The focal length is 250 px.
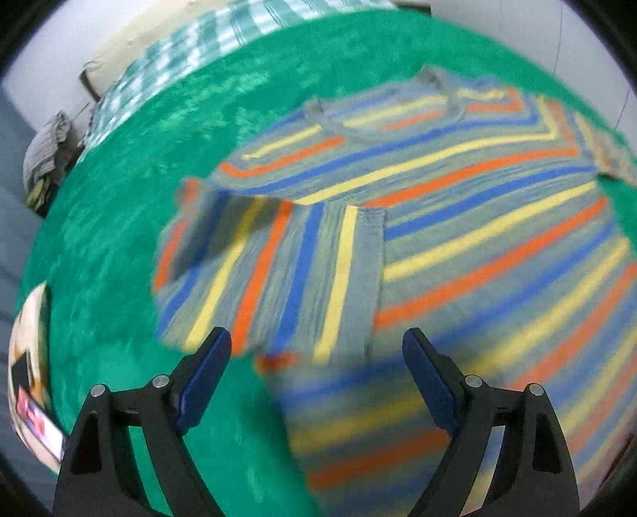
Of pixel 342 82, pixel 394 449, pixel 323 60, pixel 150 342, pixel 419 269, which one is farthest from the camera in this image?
pixel 323 60

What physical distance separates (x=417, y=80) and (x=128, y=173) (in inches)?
18.15

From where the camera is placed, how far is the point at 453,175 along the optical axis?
0.168 m

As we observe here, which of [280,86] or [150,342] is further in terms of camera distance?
[280,86]

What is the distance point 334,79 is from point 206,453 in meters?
0.426

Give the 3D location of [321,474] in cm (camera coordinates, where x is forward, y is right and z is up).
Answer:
(10.5, 0.4, -12.3)

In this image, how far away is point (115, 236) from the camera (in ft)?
0.789

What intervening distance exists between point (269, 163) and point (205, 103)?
0.273 meters

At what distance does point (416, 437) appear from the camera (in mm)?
104

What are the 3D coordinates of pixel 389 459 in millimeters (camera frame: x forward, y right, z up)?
(101, 42, -109)

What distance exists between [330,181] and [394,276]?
0.305ft

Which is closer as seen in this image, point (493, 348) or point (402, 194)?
point (493, 348)

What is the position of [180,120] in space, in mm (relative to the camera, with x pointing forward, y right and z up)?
(337, -240, 258)

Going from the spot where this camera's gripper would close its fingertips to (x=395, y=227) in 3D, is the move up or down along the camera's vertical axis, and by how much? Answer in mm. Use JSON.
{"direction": "up", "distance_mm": 60}

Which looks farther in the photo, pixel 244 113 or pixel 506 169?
pixel 244 113

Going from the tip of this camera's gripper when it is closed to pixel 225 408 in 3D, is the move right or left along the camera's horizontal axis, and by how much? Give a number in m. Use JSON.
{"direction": "left", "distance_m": 0.060}

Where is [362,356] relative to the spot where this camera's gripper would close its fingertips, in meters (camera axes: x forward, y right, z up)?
(0.001, 0.027, -0.018)

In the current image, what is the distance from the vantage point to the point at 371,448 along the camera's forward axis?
0.107 metres

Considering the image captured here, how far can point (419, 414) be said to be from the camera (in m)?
0.110

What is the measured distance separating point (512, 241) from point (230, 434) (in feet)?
0.773

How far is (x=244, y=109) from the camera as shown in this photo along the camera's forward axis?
11.05 inches

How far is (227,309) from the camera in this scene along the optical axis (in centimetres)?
15.7

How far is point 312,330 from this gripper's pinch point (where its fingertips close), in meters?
0.013

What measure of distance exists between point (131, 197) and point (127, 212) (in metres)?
0.032

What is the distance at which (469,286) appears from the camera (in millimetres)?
132

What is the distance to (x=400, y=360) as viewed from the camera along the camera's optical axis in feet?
0.413

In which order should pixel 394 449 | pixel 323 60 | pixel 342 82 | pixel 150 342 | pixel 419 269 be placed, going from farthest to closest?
pixel 323 60, pixel 342 82, pixel 150 342, pixel 419 269, pixel 394 449
